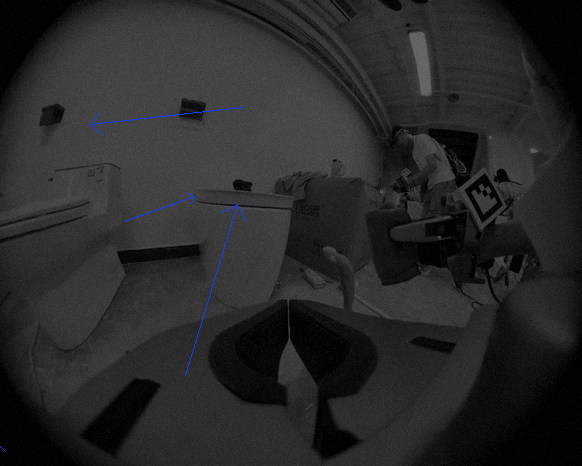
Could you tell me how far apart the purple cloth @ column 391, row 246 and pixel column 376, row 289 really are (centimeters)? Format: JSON {"answer_cm": 75.8}
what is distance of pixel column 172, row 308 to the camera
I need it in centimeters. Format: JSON {"answer_cm": 43.0}
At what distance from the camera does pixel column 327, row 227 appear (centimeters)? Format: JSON {"answer_cm": 88.0}
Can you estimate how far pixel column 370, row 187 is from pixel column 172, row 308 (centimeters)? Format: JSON {"answer_cm": 124.8}
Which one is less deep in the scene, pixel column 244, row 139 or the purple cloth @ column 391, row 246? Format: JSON {"answer": "purple cloth @ column 391, row 246"}
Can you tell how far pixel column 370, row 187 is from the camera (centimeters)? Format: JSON {"answer_cm": 79.6}
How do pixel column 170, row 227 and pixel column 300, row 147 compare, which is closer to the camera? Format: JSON {"answer": "pixel column 170, row 227"}
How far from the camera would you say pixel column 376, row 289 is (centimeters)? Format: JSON {"answer_cm": 75.8}
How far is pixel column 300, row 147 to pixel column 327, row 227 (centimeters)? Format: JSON {"answer_cm": 100.1}
